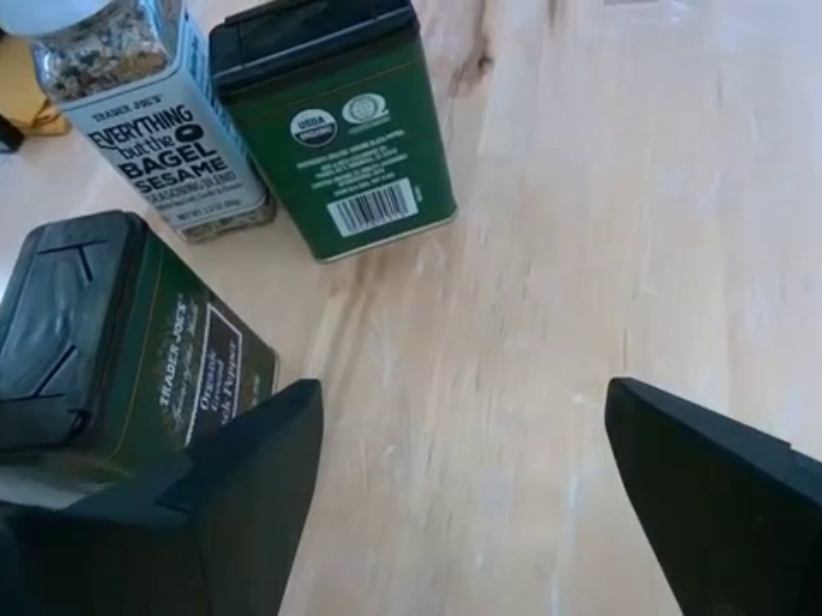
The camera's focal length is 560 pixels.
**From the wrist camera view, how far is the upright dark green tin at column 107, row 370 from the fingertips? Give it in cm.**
7.0 cm

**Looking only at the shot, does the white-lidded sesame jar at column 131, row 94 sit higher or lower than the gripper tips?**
higher

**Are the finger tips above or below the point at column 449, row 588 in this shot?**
above

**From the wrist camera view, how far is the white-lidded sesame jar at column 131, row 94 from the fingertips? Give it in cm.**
13.9 cm

